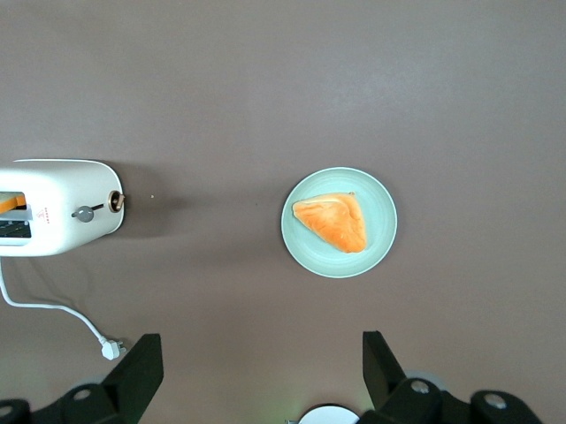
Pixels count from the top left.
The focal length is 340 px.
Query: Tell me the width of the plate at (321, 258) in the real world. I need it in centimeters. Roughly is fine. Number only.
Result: 20
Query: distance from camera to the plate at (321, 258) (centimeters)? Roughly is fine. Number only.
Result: 62
